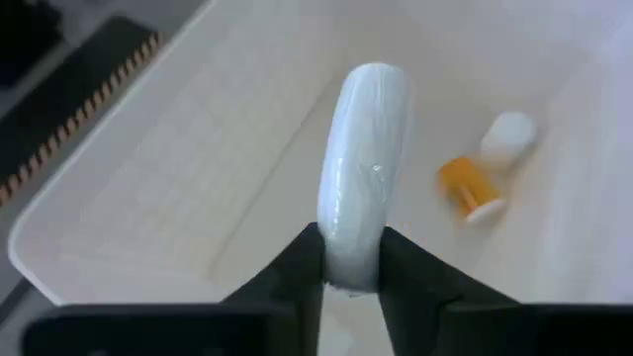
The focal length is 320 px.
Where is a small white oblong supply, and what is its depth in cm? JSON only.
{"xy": [372, 122], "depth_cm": 9.7}
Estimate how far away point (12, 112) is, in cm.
180.7
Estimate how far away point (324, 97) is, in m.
0.459
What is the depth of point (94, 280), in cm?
21.7
